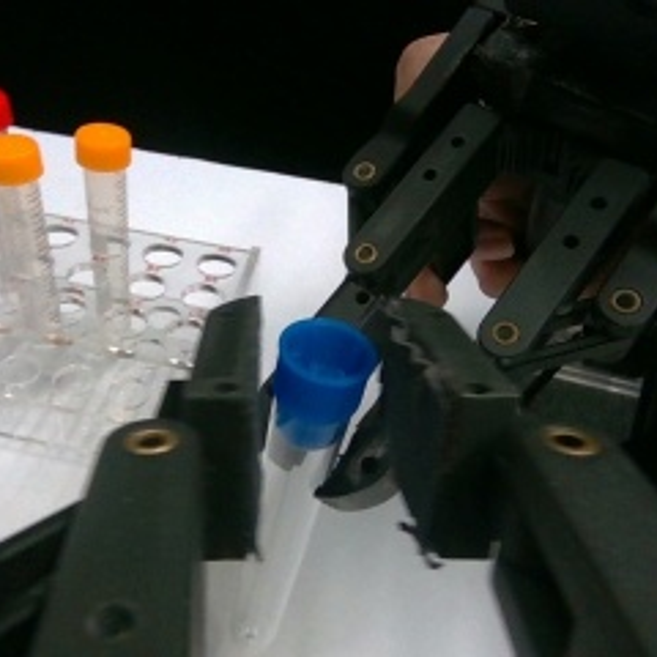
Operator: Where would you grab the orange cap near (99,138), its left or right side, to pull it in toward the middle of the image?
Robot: right
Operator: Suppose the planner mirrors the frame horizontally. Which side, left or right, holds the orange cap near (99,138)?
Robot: right
